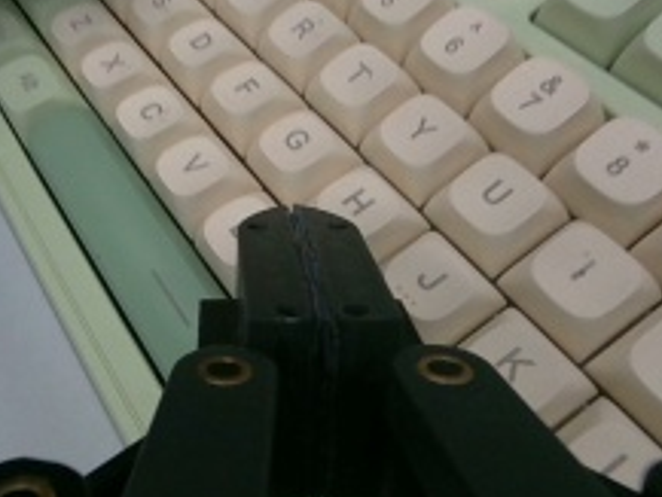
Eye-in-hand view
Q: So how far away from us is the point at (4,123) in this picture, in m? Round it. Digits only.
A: 0.15
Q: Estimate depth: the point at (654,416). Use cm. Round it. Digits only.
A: 10
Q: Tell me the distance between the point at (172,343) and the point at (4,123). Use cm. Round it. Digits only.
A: 8
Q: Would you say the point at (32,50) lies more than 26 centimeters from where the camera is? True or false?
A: False.
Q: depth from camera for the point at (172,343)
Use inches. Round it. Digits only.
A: 4
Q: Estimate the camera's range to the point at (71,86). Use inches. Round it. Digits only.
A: 6
